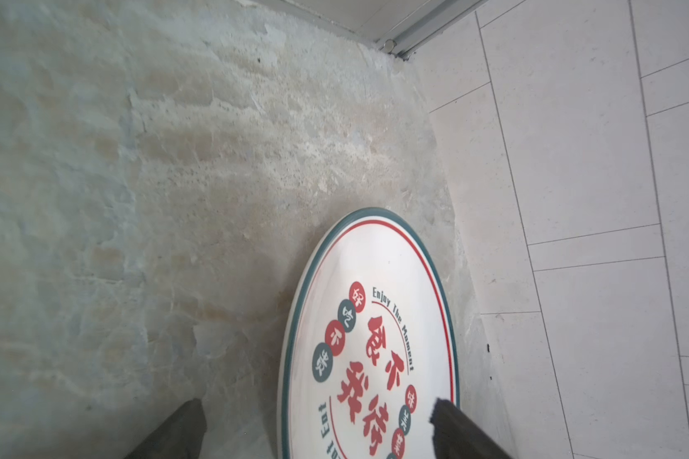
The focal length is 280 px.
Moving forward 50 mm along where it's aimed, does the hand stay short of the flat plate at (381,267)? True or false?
true
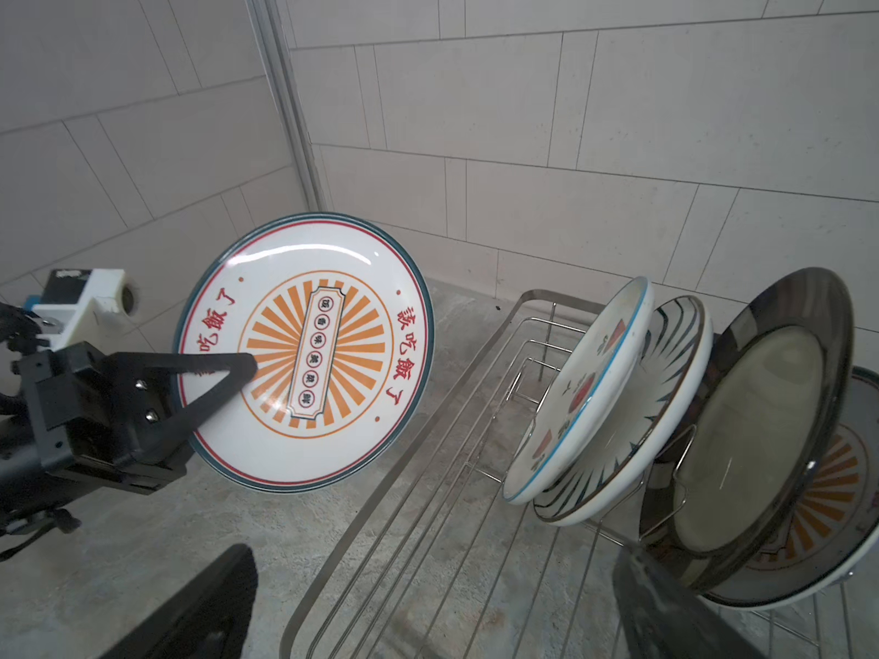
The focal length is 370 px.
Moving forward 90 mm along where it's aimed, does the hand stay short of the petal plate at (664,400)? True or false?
true
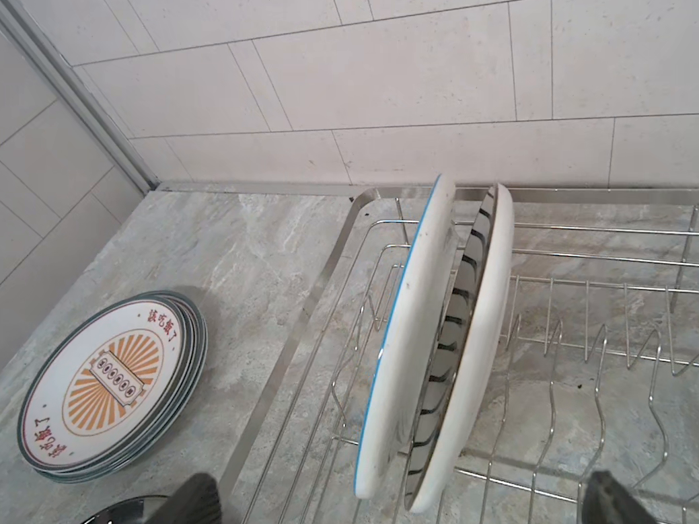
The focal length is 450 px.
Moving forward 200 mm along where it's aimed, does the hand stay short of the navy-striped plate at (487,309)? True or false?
false
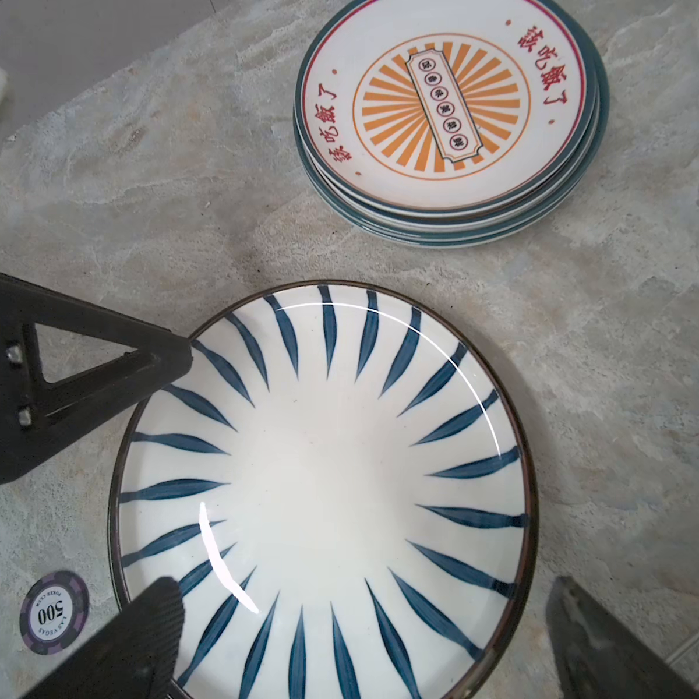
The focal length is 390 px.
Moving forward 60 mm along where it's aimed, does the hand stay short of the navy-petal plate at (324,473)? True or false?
true
